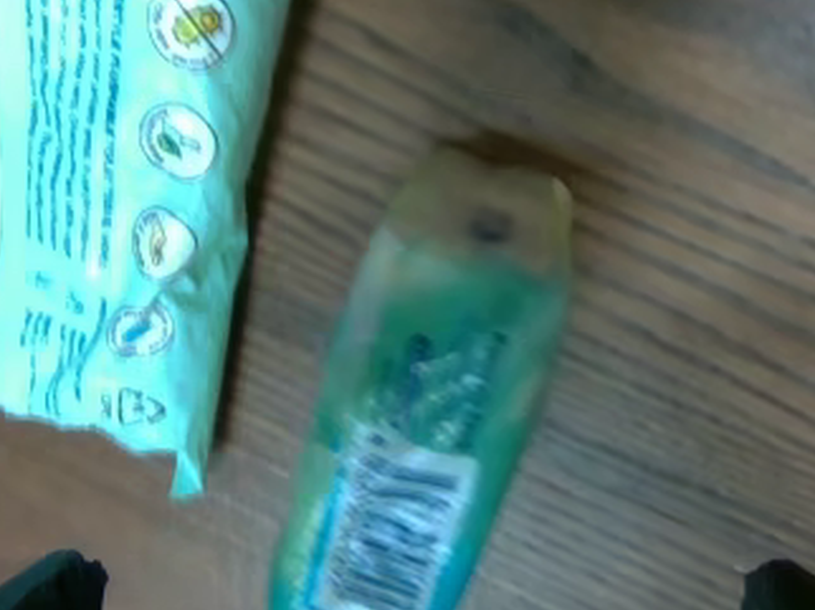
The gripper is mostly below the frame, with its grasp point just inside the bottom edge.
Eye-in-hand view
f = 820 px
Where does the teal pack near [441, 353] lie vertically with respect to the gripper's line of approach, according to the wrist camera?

up: 2 cm

